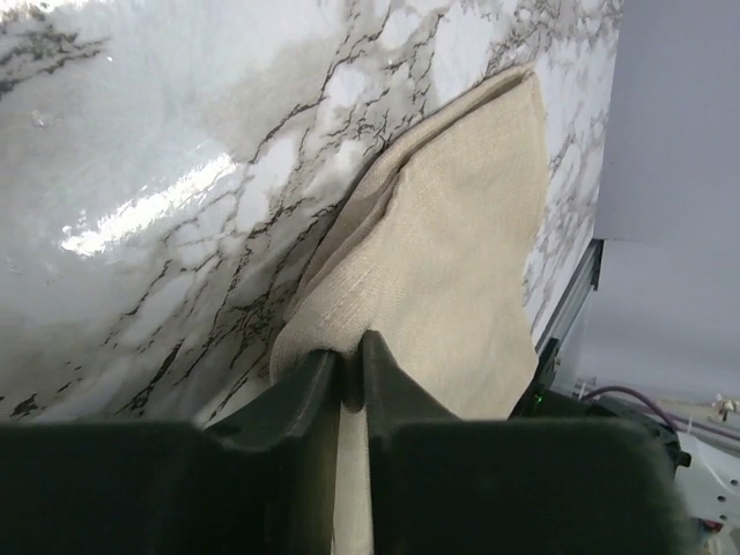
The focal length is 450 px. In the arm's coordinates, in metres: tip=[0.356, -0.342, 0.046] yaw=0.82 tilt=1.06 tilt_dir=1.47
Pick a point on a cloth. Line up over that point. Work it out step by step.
Cloth: pixel (420, 260)
Going straight down, the gripper lands at: (353, 340)
Error right in the image ≈ 0.070 m
Error up in the image ≈ 0.009 m
Image right, in the arm's axes = (cos(yaw), sin(yaw)) = (cos(0.82), sin(0.82)) = (0.682, 0.731)
Image up, in the arm's axes = (-sin(yaw), cos(yaw)) = (-0.731, 0.682)
Move = error right × image right + error up × image up = 0.070 × (0.682, 0.731) + 0.009 × (-0.731, 0.682) = (0.041, 0.057) m
Goal = tip + move = (0.356, -0.342) + (0.041, 0.057) = (0.397, -0.285) m
Distance to move = √(0.041² + 0.057²) = 0.070 m
Lined up before moving (within 0.02 m)? 0.070 ≥ 0.02, so no
